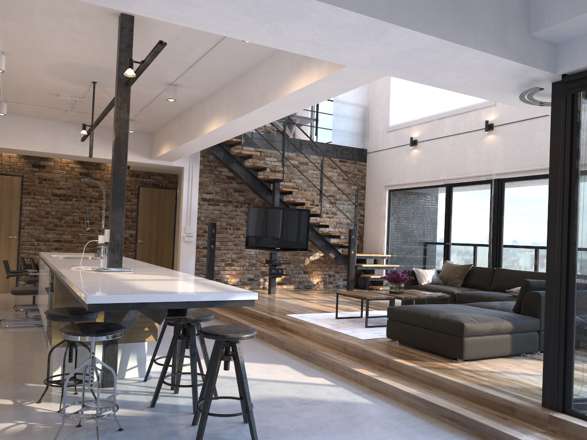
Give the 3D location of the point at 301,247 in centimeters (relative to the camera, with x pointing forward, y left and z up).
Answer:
(896, -15, -35)

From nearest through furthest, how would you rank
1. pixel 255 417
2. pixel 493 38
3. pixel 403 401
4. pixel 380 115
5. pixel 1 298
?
pixel 493 38
pixel 255 417
pixel 403 401
pixel 1 298
pixel 380 115

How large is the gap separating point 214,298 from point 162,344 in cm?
326

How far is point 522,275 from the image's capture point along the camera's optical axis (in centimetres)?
686

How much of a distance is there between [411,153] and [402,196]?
85 cm

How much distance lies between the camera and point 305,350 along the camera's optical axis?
501cm

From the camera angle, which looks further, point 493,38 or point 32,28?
point 32,28

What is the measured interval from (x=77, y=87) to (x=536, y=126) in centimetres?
619

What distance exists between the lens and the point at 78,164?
381 inches

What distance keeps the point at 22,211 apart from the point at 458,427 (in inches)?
338

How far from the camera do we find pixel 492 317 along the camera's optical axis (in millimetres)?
4528

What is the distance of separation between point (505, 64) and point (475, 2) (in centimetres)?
42

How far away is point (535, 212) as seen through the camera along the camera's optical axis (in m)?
7.37

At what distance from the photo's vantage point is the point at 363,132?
1069 centimetres

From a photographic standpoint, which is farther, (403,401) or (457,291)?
(457,291)

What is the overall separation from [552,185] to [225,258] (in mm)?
6761

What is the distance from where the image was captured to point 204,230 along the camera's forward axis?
29.8ft

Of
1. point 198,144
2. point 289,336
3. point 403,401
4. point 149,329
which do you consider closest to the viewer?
point 403,401

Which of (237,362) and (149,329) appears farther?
(149,329)

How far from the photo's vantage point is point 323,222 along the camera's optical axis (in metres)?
10.3

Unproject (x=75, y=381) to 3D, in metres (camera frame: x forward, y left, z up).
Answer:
(3.64, 1.56, -1.10)

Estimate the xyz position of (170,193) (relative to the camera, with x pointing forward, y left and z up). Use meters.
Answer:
(10.54, 2.55, 0.71)

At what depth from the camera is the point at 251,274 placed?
375 inches
